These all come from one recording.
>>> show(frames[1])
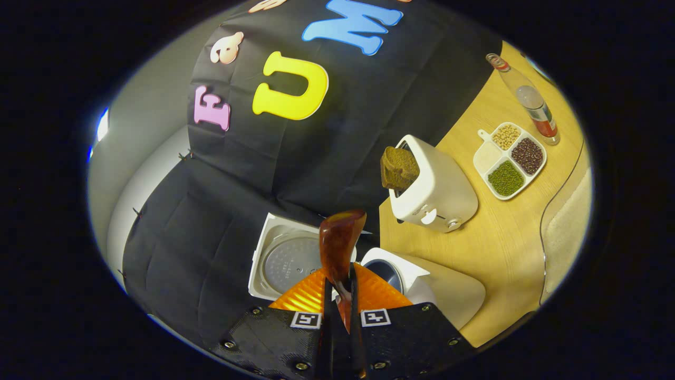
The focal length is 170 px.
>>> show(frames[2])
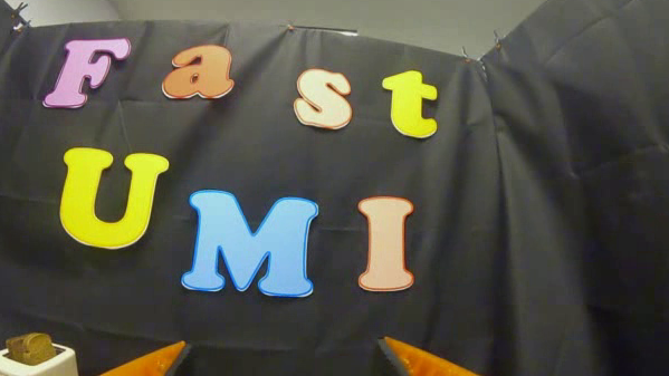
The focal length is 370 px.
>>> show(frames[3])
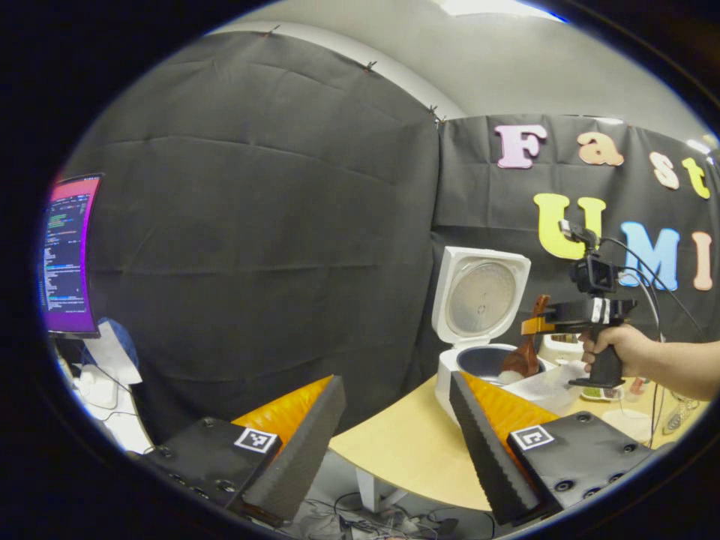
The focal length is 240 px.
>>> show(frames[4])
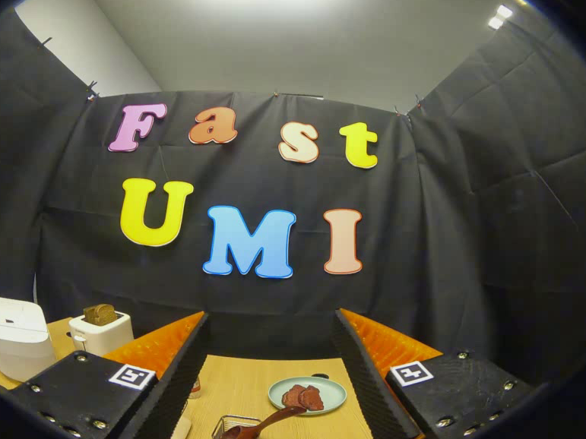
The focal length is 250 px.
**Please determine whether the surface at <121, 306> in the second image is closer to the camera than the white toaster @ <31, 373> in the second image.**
no

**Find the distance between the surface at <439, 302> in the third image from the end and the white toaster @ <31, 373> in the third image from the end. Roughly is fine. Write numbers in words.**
forty inches

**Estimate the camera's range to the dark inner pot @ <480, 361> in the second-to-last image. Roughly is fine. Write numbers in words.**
twenty-one inches

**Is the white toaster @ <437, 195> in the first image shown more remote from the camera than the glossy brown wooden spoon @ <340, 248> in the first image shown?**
yes

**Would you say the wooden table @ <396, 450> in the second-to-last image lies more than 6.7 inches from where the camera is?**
yes

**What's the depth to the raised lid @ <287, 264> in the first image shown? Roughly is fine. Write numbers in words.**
thirteen inches

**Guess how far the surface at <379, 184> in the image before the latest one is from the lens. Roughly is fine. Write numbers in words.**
thirty-seven inches

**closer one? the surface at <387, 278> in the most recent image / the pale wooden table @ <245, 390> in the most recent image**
the pale wooden table @ <245, 390> in the most recent image

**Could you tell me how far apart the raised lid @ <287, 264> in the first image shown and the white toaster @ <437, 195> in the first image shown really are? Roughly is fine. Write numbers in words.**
fourteen inches

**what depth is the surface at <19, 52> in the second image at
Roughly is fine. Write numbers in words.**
thirty-five inches

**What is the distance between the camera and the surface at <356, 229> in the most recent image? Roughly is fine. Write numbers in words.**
forty inches

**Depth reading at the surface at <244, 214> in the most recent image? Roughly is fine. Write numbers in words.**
thirty-eight inches

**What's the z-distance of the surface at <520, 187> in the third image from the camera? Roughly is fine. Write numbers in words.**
thirty-six inches

